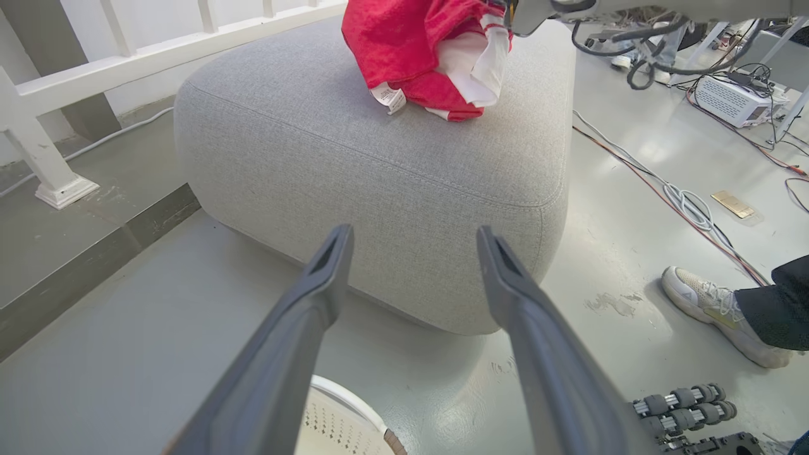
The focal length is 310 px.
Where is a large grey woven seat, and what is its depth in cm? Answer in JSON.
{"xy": [380, 177], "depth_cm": 33.0}
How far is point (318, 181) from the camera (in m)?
0.350
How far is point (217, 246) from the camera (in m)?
0.586
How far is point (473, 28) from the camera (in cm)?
30.7
